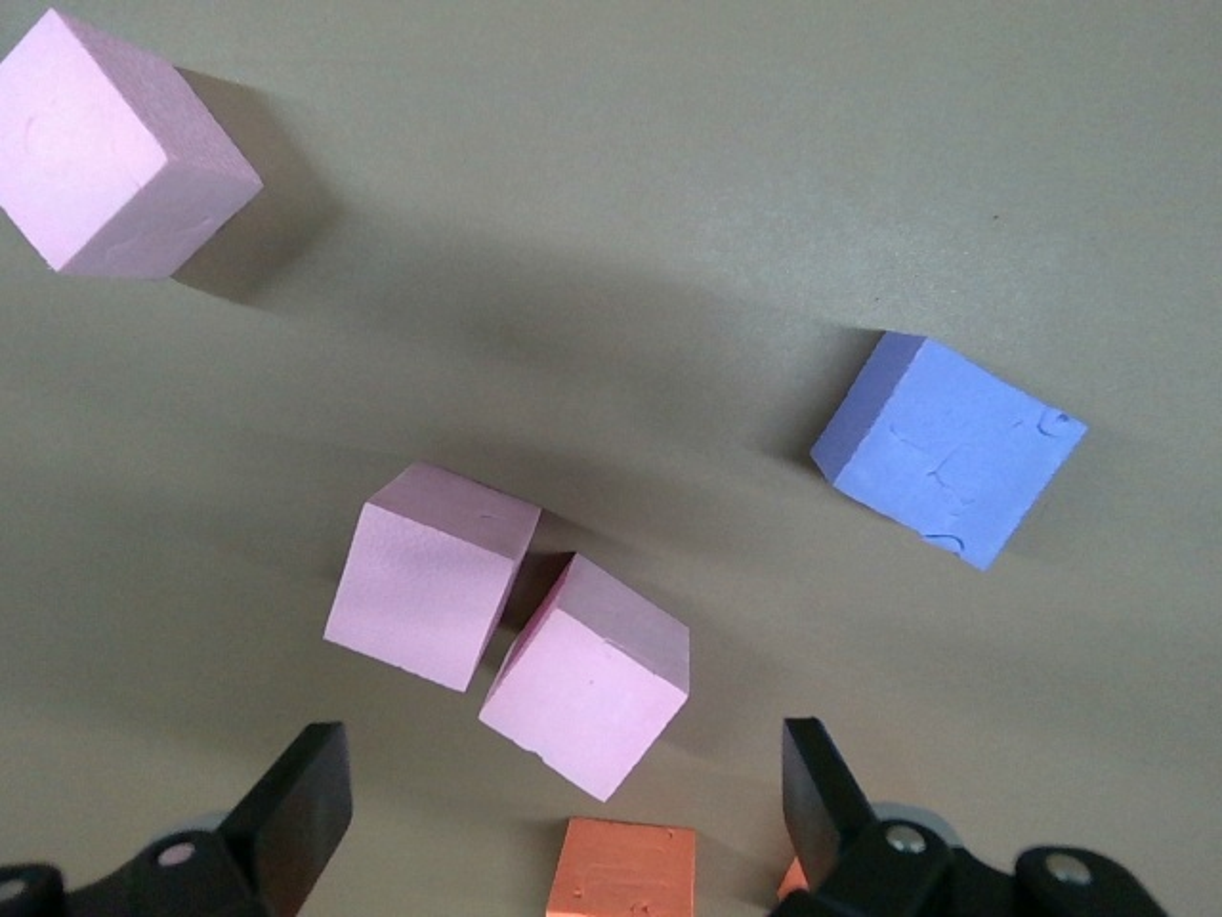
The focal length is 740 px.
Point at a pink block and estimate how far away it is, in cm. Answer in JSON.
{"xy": [443, 539], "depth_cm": 27.0}
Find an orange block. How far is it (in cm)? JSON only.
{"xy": [621, 870], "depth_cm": 33.1}
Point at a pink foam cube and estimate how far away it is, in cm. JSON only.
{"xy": [592, 682], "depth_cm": 28.0}
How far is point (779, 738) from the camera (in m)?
0.348
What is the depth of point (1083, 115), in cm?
27.2
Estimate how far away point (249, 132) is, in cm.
30.5
